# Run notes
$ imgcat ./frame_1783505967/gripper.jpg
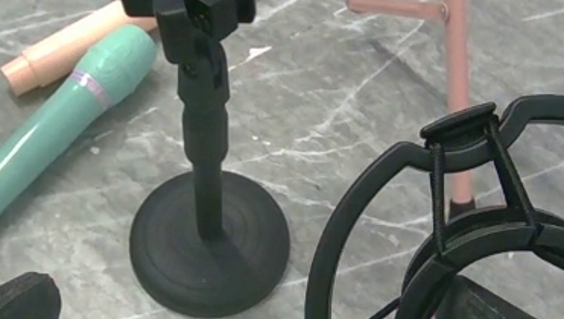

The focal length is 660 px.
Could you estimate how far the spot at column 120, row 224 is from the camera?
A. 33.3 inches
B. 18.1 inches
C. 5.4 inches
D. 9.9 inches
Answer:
B.
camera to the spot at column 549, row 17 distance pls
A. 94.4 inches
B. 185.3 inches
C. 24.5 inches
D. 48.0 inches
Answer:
C.
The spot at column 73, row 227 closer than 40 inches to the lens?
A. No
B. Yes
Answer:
B.
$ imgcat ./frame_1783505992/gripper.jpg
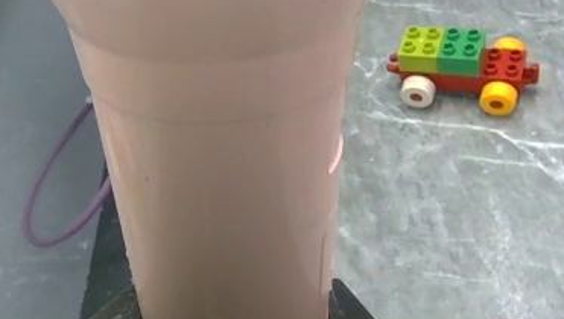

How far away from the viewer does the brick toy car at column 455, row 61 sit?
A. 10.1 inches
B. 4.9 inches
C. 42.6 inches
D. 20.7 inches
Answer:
D.
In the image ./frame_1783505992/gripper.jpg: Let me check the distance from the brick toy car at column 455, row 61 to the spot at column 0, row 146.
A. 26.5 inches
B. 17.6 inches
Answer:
B.
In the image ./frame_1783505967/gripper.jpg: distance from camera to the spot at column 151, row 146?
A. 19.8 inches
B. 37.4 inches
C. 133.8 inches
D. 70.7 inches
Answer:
A.
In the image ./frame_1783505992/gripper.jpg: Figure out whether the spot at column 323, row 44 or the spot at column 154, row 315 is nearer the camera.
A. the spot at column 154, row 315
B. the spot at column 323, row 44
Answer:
B.
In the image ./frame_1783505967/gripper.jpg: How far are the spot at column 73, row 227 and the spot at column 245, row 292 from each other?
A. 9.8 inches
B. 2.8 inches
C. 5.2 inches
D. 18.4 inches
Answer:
C.
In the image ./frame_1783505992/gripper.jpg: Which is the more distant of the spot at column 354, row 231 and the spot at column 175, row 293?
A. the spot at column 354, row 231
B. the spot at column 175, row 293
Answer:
A.
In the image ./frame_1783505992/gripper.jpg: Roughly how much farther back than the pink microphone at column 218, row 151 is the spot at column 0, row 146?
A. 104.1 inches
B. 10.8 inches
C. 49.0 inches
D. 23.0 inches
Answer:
D.
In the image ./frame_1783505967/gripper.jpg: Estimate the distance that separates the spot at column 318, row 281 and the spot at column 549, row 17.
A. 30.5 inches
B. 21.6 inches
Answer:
B.
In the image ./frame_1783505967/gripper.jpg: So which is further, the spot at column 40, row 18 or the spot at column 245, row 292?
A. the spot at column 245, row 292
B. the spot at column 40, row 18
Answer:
B.
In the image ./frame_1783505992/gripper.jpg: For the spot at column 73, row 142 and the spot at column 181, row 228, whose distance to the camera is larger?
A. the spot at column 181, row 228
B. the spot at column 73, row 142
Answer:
B.
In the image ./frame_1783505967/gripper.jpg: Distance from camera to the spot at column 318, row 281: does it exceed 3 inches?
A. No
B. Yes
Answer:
B.
